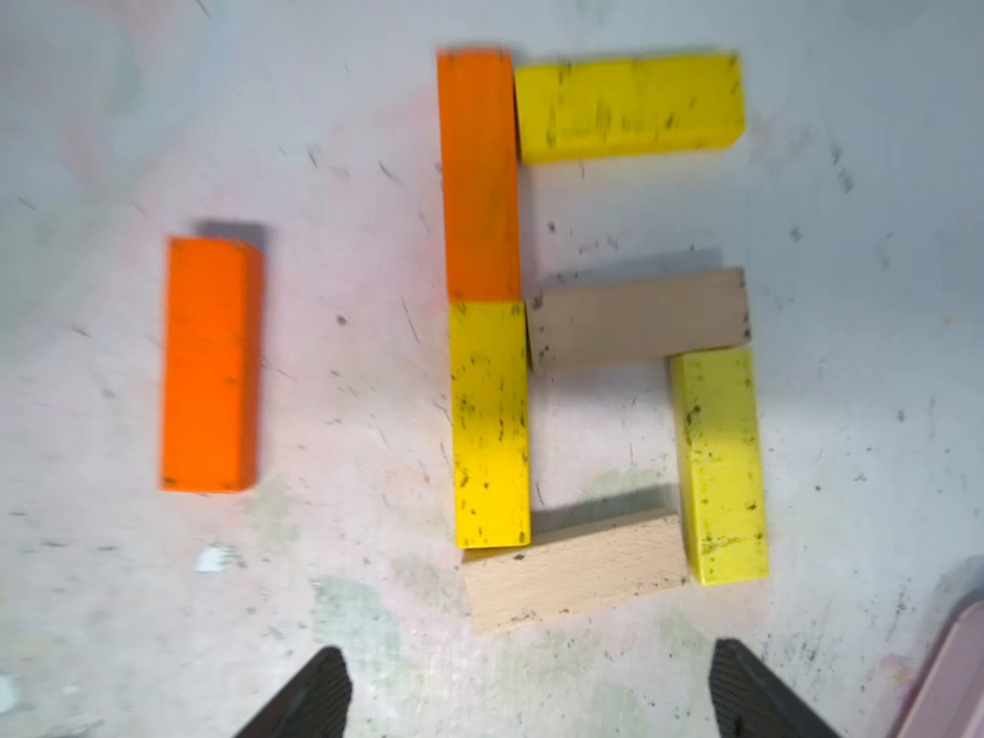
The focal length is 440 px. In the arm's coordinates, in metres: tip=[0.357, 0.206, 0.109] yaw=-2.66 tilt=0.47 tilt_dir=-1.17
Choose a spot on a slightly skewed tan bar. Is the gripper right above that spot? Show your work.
Slightly skewed tan bar: pixel (571, 573)
Where the gripper would land: (512, 548)
Error right in the image ~ 0.023 m
Error up in the image ~ -0.010 m
Image right, in the arm's axes = (cos(yaw), sin(yaw)) = (cos(-2.66), sin(-2.66)) = (-0.886, -0.463)
Image up, in the arm's axes = (-sin(yaw), cos(yaw)) = (0.463, -0.886)
Move = error right * image right + error up * image up = 0.023 * (-0.886, -0.463) + (-0.010) * (0.463, -0.886) = (-0.025, -0.002) m
New position = tip + move = (0.357, 0.206) + (-0.025, -0.002) = (0.332, 0.204) m
Length of the move = sqrt((-0.025)**2 + (-0.002)**2) = 0.025 m
Lined up (within 0.02 m)? 0.025 >= 0.02, so no
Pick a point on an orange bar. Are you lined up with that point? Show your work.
Orange bar: pixel (477, 178)
Where the gripper would land: (512, 548)
Error right in the image ~ -0.015 m
Error up in the image ~ 0.133 m
Image right, in the arm's axes = (cos(yaw), sin(yaw)) = (cos(-2.66), sin(-2.66)) = (-0.886, -0.463)
Image up, in the arm's axes = (-sin(yaw), cos(yaw)) = (0.463, -0.886)
Move = error right * image right + error up * image up = -0.015 * (-0.886, -0.463) + 0.133 * (0.463, -0.886) = (0.075, -0.111) m
New position = tip + move = (0.357, 0.206) + (0.075, -0.111) = (0.432, 0.095) m
Length of the move = sqrt(0.075**2 + (-0.111)**2) = 0.134 m
Lined up (within 0.02 m)? 0.134 >= 0.02, so no
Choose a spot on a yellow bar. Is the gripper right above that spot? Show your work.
Yellow bar: pixel (627, 108)
Where the gripper would land: (512, 548)
Error right in the image ~ 0.043 m
Error up in the image ~ 0.160 m
Image right, in the arm's axes = (cos(yaw), sin(yaw)) = (cos(-2.66), sin(-2.66)) = (-0.886, -0.463)
Image up, in the arm's axes = (-sin(yaw), cos(yaw)) = (0.463, -0.886)
Move = error right * image right + error up * image up = 0.043 * (-0.886, -0.463) + 0.160 * (0.463, -0.886) = (0.036, -0.162) m
New position = tip + move = (0.357, 0.206) + (0.036, -0.162) = (0.393, 0.044) m
Length of the move = sqrt(0.036**2 + (-0.162)**2) = 0.166 m
Lined up (within 0.02 m)? 0.166 >= 0.02, so no
